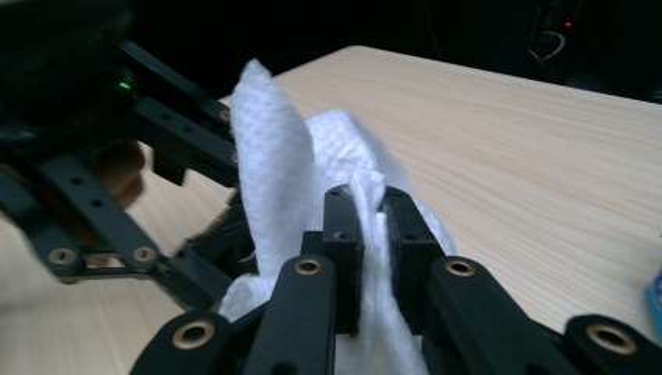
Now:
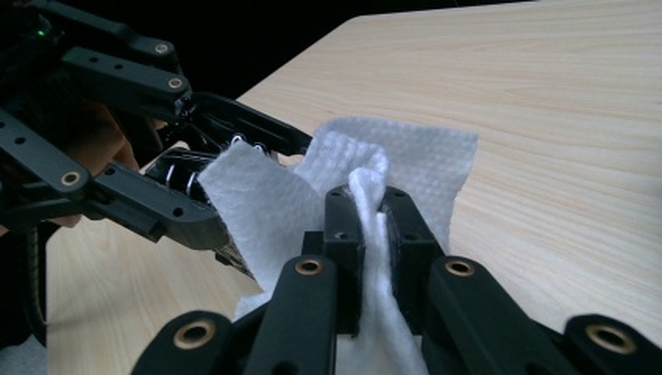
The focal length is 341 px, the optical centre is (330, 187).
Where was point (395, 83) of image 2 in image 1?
[396, 123]
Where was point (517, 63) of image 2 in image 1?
[511, 133]
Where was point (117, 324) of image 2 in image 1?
[65, 320]
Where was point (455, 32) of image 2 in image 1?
[454, 88]
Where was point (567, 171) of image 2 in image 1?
[553, 246]
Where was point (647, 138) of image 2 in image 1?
[619, 231]
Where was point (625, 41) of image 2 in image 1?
[601, 139]
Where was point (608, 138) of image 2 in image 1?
[588, 223]
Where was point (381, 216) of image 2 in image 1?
moved
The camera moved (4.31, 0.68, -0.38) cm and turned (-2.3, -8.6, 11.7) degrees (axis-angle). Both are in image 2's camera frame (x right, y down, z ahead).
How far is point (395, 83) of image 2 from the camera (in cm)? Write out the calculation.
Same point in image 1: (396, 123)
Lens distortion: small
Corrected for the turn = (396, 123) rotated by (2.3, 8.6, -11.7) degrees = (435, 88)
Shift in x = 435 - 395 = 40 px
Pixels from centre = 435 - 330 = 105 px
Depth = (focal length * move right - pixels from centre * move ahead) / shift = (341 * 4.31 - 105 * (-0.38)) / 40 = (1469.71 - (-39.9)) / 40 = 1509.61 / 40 = 37.7 cm
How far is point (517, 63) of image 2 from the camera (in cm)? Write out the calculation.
Same point in image 1: (511, 133)
Lens distortion: small
Corrected for the turn = (511, 133) rotated by (2.3, 8.6, -11.7) degrees = (566, 68)
Shift in x = 566 - 517 = 49 px
Pixels from centre = 566 - 330 = 236 px
Depth = (focal length * move right - pixels from centre * move ahead) / shift = (341 * 4.31 - 236 * (-0.38)) / 49 = (1469.71 - (-89.68)) / 49 = 1559.39 / 49 = 31.8 cm
